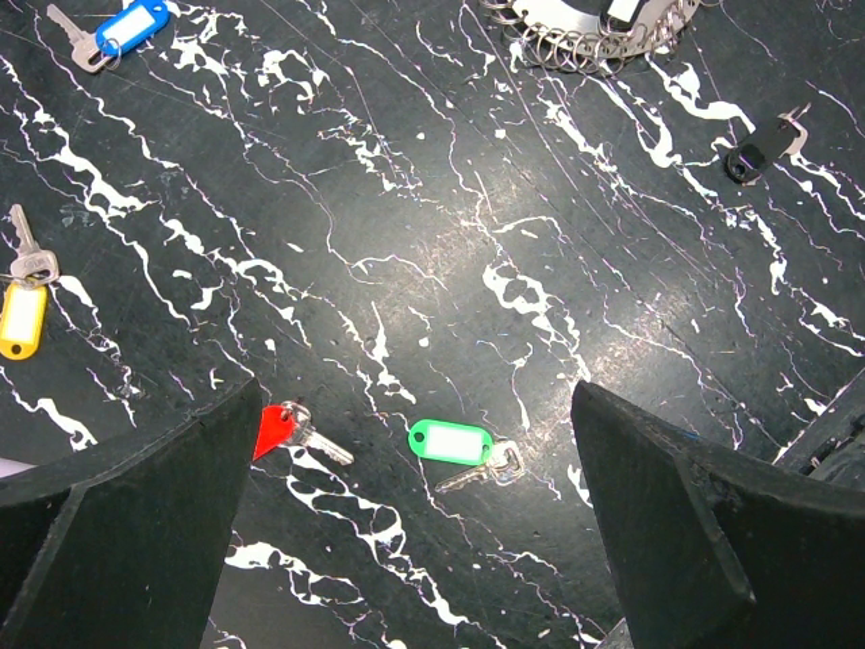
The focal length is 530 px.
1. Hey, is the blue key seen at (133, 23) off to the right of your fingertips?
no
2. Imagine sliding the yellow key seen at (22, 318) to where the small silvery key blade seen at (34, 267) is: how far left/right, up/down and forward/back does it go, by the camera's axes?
right 0.2 in, up 1.2 in, forward 0.2 in
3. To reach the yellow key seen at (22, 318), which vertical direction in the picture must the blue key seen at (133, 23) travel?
down
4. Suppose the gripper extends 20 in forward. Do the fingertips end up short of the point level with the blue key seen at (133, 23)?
no
